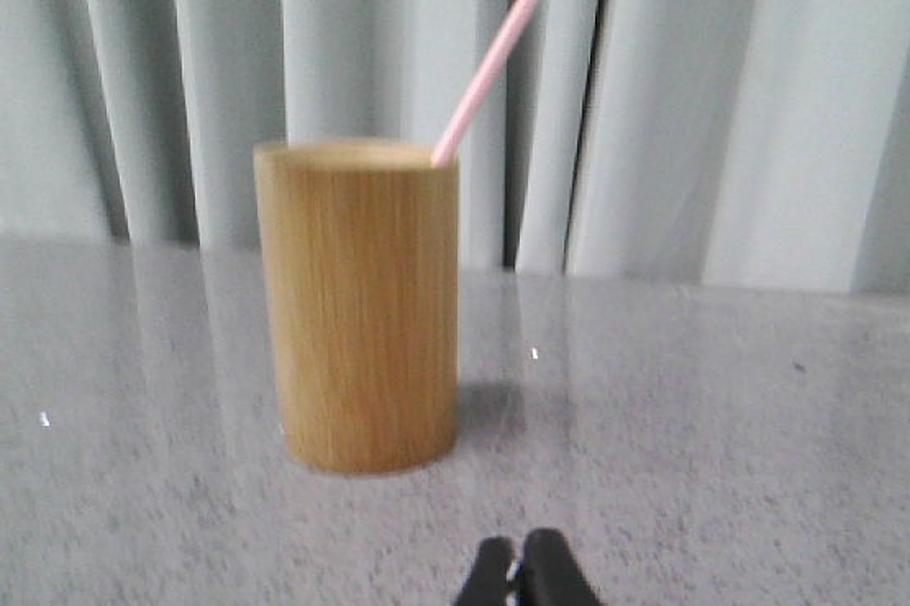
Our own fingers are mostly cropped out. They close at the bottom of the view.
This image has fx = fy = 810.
**How much should the end effector move right or left, up or down, and forward or back to get to the chopstick, in mm?**
21 mm to the left, 67 mm up, 258 mm forward

**The holder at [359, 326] within 300 mm of the fingers' ends?**
Yes

